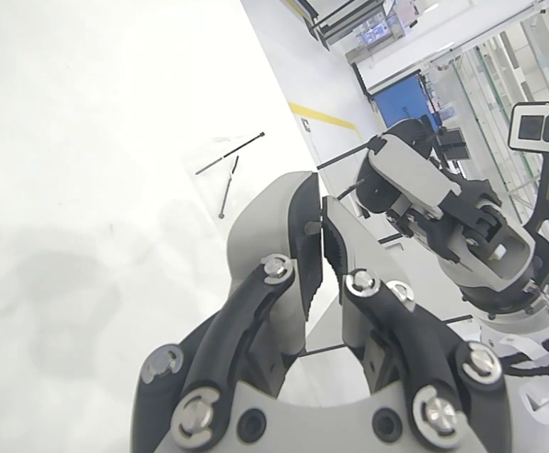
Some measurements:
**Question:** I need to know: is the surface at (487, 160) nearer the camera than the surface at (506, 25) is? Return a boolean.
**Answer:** False

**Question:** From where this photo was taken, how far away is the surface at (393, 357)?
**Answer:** 76 mm

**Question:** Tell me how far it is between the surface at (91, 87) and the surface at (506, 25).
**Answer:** 3272 mm

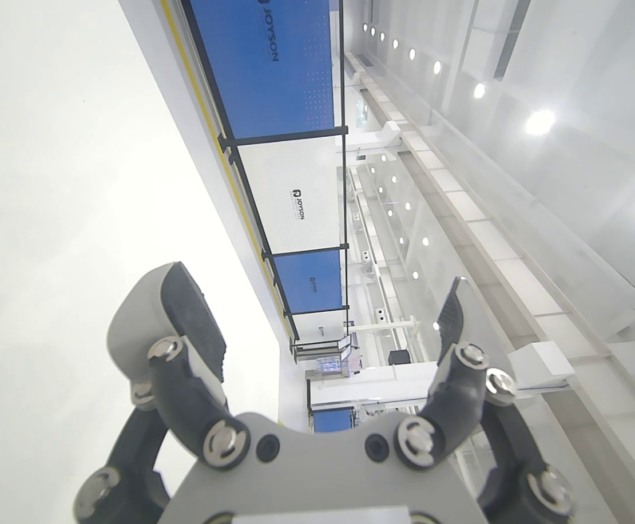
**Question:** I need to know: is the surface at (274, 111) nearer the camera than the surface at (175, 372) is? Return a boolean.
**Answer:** False

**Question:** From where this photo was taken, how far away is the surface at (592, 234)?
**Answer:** 2716 mm

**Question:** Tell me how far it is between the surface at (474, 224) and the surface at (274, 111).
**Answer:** 3640 mm

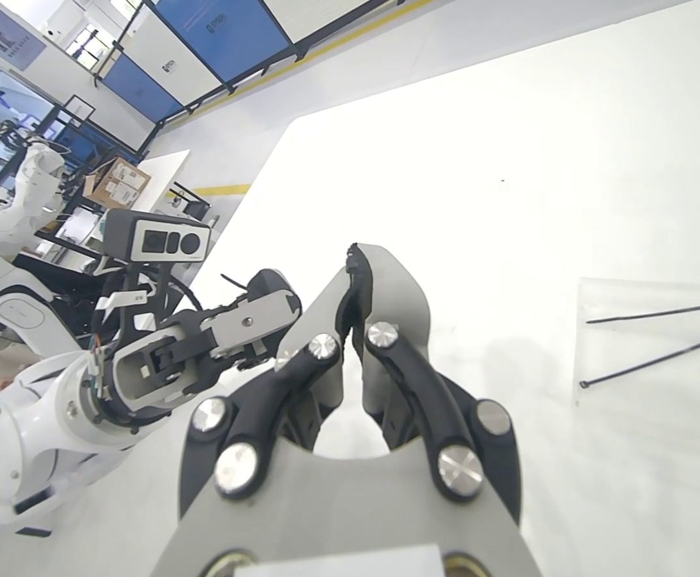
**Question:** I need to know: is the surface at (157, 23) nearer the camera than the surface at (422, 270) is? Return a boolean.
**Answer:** False

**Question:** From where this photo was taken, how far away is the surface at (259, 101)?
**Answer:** 2632 mm

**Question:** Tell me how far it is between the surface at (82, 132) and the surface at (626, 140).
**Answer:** 5013 mm

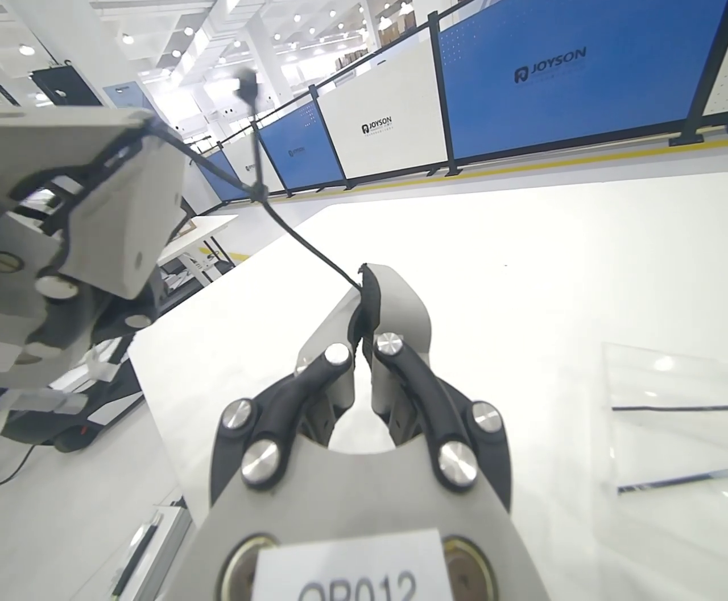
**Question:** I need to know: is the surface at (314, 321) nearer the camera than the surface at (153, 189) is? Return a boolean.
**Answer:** False

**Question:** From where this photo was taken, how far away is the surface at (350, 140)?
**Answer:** 2399 mm

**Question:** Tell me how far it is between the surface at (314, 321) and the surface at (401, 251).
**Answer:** 170 mm

